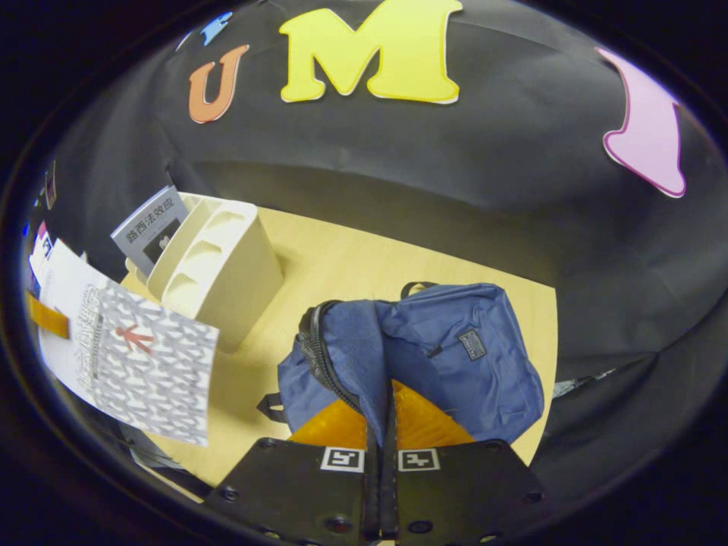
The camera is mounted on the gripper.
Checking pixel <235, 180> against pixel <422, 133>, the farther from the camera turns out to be pixel <235, 180>.
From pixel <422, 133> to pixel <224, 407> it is 65cm.
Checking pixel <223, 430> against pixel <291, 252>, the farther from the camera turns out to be pixel <291, 252>.
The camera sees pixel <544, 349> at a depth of 37cm.
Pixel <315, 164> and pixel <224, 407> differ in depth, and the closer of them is pixel <224, 407>.
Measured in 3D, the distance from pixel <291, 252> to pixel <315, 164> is 24cm.
